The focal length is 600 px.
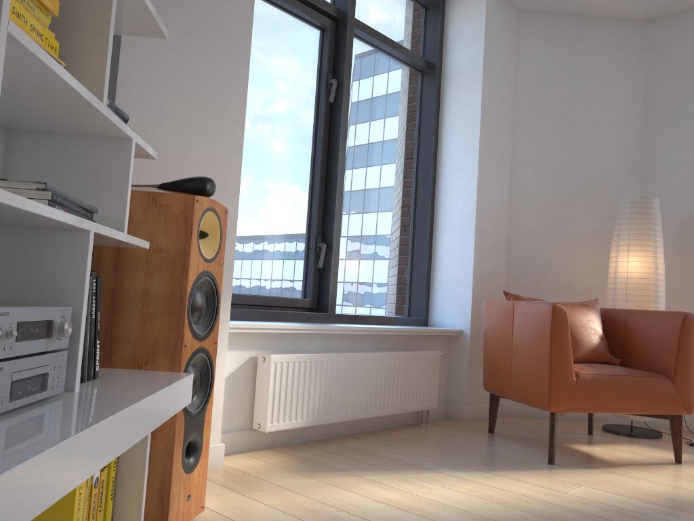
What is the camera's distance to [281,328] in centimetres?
287

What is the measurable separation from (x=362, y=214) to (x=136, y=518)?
108 inches

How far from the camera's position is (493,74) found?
424 cm

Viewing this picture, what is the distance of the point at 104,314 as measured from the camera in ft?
5.86

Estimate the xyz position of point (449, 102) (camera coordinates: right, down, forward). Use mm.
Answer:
(733, -1125, 4291)

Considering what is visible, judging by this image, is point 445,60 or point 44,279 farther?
point 445,60

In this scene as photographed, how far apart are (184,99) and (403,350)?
203 cm

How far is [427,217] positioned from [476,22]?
4.60 ft

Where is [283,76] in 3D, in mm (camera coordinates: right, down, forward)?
(-361, -1044, 3424)

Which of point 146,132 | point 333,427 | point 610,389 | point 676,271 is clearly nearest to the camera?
point 146,132

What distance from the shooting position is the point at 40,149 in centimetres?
146

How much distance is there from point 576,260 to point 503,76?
1429mm

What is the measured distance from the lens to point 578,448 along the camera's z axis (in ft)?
11.0

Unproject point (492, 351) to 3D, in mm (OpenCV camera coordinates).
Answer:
(852, 534, 3521)

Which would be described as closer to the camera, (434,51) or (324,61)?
(324,61)

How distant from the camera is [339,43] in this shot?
3663 mm

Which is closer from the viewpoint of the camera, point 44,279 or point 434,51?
point 44,279

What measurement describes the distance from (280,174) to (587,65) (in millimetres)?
2619

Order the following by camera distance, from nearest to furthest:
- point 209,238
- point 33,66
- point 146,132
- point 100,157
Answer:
1. point 33,66
2. point 100,157
3. point 209,238
4. point 146,132

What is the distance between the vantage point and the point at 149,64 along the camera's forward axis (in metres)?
2.31

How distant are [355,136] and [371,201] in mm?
440

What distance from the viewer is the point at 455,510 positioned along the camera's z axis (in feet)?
7.12

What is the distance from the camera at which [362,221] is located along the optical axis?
12.8 feet
